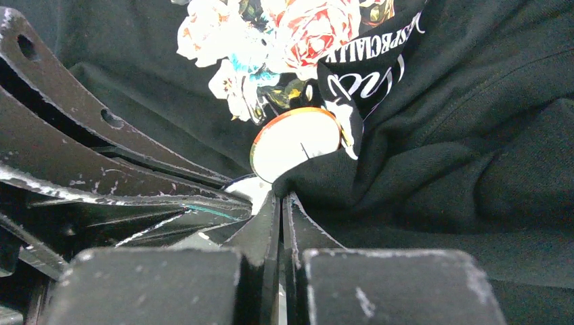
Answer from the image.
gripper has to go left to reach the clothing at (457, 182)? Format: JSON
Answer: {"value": false}
